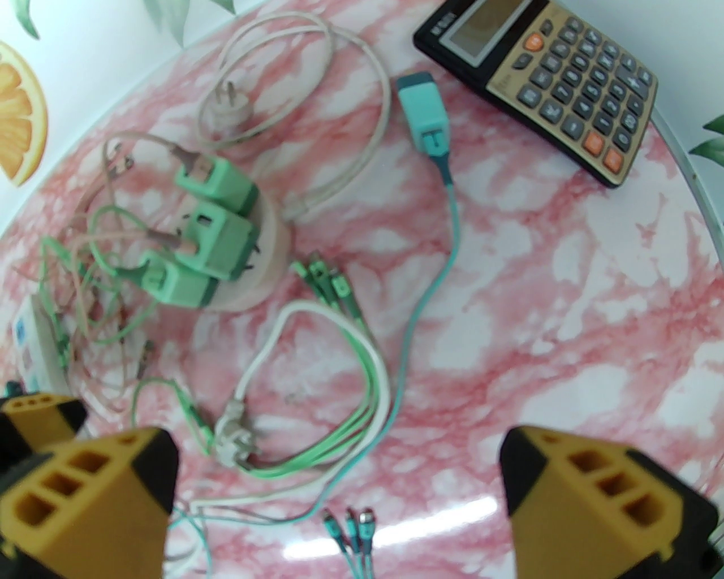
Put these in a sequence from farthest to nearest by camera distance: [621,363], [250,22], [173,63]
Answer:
1. [173,63]
2. [250,22]
3. [621,363]

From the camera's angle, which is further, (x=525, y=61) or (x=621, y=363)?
(x=525, y=61)

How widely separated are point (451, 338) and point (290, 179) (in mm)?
167

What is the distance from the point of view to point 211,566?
249mm

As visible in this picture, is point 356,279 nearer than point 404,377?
No

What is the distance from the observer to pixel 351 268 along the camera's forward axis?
0.26m

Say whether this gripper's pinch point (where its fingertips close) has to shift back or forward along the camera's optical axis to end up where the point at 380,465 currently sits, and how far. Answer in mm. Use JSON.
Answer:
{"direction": "forward", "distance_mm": 140}

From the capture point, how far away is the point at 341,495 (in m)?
0.23

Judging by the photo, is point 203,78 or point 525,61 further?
point 203,78

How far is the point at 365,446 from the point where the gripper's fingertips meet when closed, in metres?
0.15

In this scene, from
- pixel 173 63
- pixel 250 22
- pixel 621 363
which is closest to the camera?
pixel 621 363

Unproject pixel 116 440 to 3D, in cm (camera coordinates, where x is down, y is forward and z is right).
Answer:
(4.2, 7.5, -5.6)

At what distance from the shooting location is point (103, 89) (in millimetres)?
385

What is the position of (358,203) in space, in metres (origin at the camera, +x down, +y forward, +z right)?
(-0.050, 0.266, 0.014)

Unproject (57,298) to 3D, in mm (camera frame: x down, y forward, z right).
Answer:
(31, 365, -348)

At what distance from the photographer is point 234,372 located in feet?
0.90

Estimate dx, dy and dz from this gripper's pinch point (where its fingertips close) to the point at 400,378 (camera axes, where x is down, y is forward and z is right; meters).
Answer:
(0.018, 0.145, 0.037)

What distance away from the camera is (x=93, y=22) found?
0.931 ft

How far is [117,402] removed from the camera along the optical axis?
1.007ft

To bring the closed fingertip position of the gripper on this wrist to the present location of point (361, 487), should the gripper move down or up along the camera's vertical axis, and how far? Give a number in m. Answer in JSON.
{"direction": "down", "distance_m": 0.099}

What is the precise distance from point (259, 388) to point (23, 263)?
463 millimetres

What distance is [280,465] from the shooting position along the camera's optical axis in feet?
0.80

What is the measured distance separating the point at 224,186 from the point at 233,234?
0.03m

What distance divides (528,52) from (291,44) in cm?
22.1

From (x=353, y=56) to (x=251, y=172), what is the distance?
13.7 cm

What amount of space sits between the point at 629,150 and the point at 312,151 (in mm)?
247

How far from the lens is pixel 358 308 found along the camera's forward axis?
0.25m
